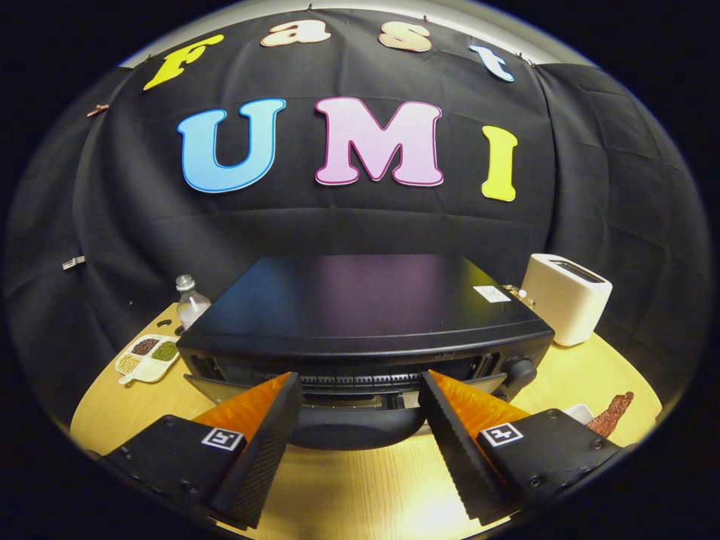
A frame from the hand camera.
How much is the distance from the surface at <548, 357> to the white pop-up toaster located at <567, 295>?
approximately 5.9 inches
How much is the distance from the black toaster oven located at <358, 308> to the surface at <337, 377>?
approximately 2.9 inches
How much is the distance from the surface at <515, 225> to the surface at <259, 218>?
approximately 32.5 inches
How much is the distance from the surface at <207, 433> to the surface at <399, 235>?
approximately 26.8 inches
Find the depth of the white pop-up toaster located at <567, 295>.
approximately 14.4 inches
Can you tell me whether the black toaster oven located at <358, 308> or the surface at <515, 225> is closer to the camera?
the black toaster oven located at <358, 308>
I want to know how far the surface at <548, 357> is from the camera.
approximately 13.1 inches
